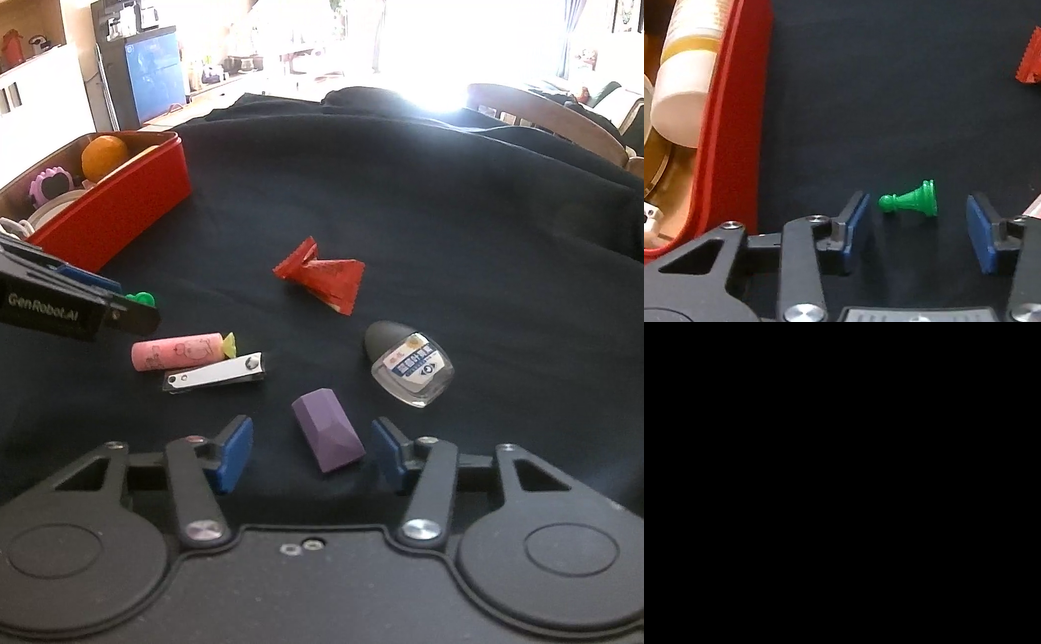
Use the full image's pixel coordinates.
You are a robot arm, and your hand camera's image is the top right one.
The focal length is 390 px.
Which is closer to the camera if you compare the red tin at <735, 94> and the surface at <877, 101>?
The red tin at <735, 94>.
Range to the green chess pawn at <910, 200> (inches)?
6.6 in.
Could you figure out which of the surface at <836, 66> and the bottle at <690, 43> is farther away?
The surface at <836, 66>.
